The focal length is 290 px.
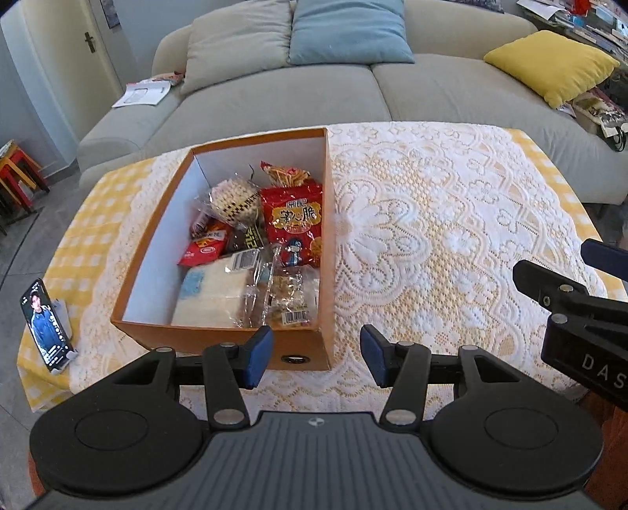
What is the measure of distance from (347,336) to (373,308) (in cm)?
4.6

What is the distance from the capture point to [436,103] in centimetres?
64.7

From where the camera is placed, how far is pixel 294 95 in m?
0.73

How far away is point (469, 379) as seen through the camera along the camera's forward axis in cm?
7.2

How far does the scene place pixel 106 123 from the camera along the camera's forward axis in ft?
2.49

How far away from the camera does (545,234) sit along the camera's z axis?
37.0 cm

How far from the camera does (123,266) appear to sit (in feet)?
1.43

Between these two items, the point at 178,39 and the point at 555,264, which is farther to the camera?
the point at 178,39

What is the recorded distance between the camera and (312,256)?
356mm

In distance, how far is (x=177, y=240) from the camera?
0.37 metres

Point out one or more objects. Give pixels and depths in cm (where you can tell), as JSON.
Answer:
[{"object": "round noodle pack", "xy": [236, 202], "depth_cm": 39.7}, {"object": "lace tablecloth", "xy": [432, 235]}, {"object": "pale wrapped block", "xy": [212, 294], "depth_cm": 32.7}, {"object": "orange cardboard box", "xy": [329, 220]}, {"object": "red packet", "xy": [293, 226], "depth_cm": 36.2}, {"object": "phone", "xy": [49, 326]}]

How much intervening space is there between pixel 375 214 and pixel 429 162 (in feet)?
0.59

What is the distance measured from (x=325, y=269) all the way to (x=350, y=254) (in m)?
0.15

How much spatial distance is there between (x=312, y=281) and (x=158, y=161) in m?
0.56

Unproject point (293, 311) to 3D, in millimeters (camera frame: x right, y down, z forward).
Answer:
(-23, 51, 306)

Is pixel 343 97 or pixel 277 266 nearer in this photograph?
pixel 277 266

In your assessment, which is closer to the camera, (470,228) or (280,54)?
(470,228)

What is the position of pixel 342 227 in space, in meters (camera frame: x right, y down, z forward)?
(0.039, -0.051, 0.422)
